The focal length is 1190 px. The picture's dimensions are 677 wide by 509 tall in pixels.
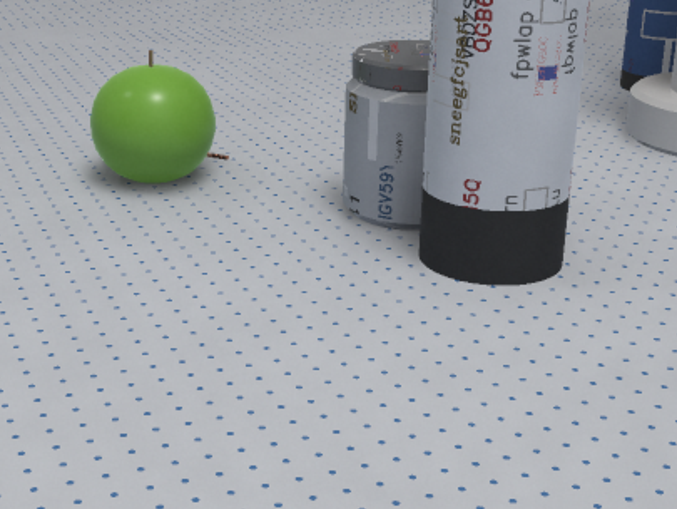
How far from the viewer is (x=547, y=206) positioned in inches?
23.72

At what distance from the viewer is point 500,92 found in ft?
1.885

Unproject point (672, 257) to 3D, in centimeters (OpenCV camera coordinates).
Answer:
(18.0, 0.1, 65.4)

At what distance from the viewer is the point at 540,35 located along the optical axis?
56.5 cm

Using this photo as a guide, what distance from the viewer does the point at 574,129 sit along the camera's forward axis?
1.979 ft

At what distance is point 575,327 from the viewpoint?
567 millimetres

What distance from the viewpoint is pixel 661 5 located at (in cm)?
96.2

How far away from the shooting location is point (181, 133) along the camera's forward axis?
0.715 m

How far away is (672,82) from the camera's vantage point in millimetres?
860

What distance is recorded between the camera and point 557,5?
56.3cm

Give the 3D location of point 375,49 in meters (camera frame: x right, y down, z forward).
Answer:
(0.021, -0.117, 0.684)

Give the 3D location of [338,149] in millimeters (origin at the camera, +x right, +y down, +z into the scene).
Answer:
(0, -72, 827)
